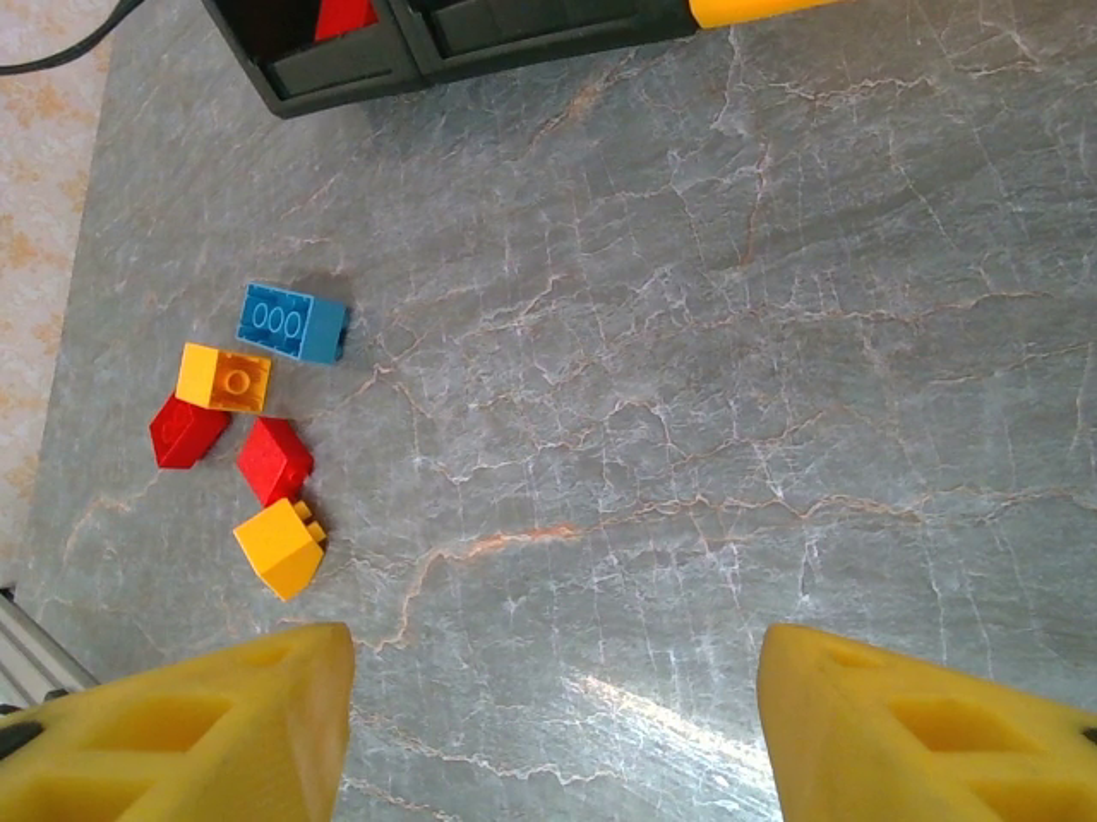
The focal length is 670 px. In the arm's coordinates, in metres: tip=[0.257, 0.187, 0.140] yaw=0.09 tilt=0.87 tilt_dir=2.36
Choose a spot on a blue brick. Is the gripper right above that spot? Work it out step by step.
Blue brick: at (299, 326)
Where the gripper would land: (824, 587)
Error right in the picture ≈ -0.231 m
Error up in the picture ≈ 0.113 m
Picture right, in the arm's axes = (cos(yaw), sin(yaw)) = (cos(0.09), sin(0.09)) = (0.996, 0.090)
Picture up, in the arm's axes = (-sin(yaw), cos(yaw)) = (-0.090, 0.996)
Move = error right × picture right + error up × picture up = -0.231 × (0.996, 0.090) + 0.113 × (-0.090, 0.996) = (-0.240, 0.092) m
Goal = tip + move = (0.257, 0.187) + (-0.240, 0.092) = (0.017, 0.279) m
Distance to move = √((-0.240)² + 0.092²) = 0.257 m
Lined up (within 0.02 m)? 0.257 ≥ 0.02, so no
